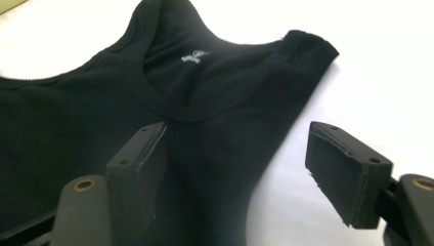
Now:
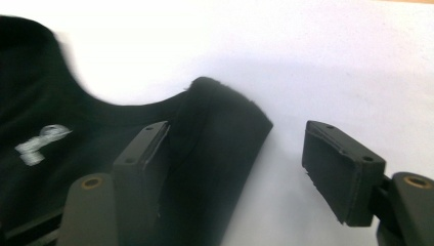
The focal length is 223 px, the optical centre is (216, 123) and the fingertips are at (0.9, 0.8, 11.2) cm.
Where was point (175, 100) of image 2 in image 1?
[272, 47]
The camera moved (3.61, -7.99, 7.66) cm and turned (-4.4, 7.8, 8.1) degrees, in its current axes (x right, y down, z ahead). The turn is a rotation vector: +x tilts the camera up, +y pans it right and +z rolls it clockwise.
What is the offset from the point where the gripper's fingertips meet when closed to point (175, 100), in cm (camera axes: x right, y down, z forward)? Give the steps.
Same point in image 1: (272, 47)
Lens distortion: small
Without the rotation = (272, 47) rotated by (4.4, -7.8, -8.1) degrees = (229, 24)
Disparity in y = 24 - 100 = -76 px
Pixels from centre = 24 - 123 = -99 px
Depth = (focal length × move down - pixels from centre × move ahead) / disparity = (223 × (-7.99) - (-99) × 7.66) / (-76) = (-1781.77 - (-758.34)) / (-76) = -1023.43 / (-76) = 13.5 cm
Right of the camera = (x - centre x) × depth / focal length = (175 - 216) × 13.5 / 223 = -2.5 cm
Down from the camera = (y - centre y) × depth / focal length = (100 - 123) × 13.5 / 223 = -1.4 cm
From the fingertips = (right, down, depth) - fingertips = (-2.5, -1.4, 13.5) - (0.9, 0.8, 11.2) = (-3.4, -2.2, 2.3) cm
Between the fingers? no
